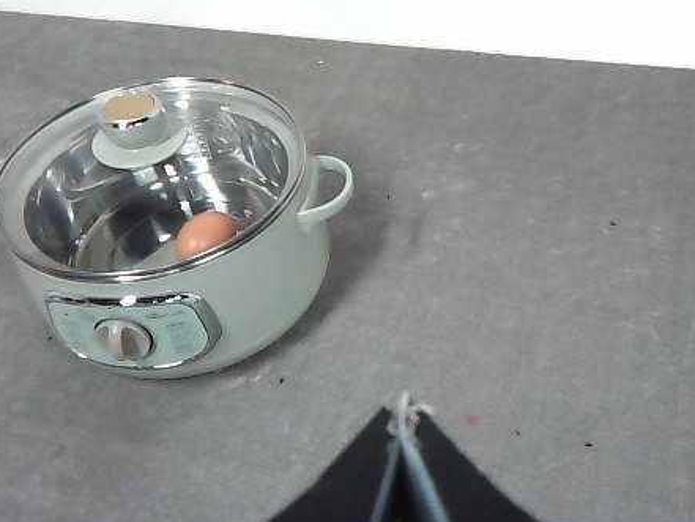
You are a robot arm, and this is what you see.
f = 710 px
Input: Estimate the distance from the camera to point (602, 51).
a: 0.832 metres
b: 0.549 metres
Output: a: 0.832 metres
Input: Estimate the distance from the camera to point (377, 108).
a: 0.818 metres
b: 0.368 metres
c: 0.548 metres
Output: a: 0.818 metres
Input: Estimate the distance from the camera to point (546, 483).
a: 0.489 metres
b: 0.281 metres
Output: a: 0.489 metres
Input: Estimate the distance from the camera to point (678, 219).
a: 0.374 metres
b: 0.216 metres
c: 0.646 metres
d: 1.118 metres
Output: c: 0.646 metres
Input: Estimate the distance from the camera to point (197, 508).
a: 1.122 metres
b: 1.662 metres
c: 0.512 metres
d: 0.758 metres
Output: c: 0.512 metres
Input: Estimate the distance from the camera to point (238, 41).
a: 1.895 metres
b: 0.470 metres
c: 0.944 metres
Output: c: 0.944 metres
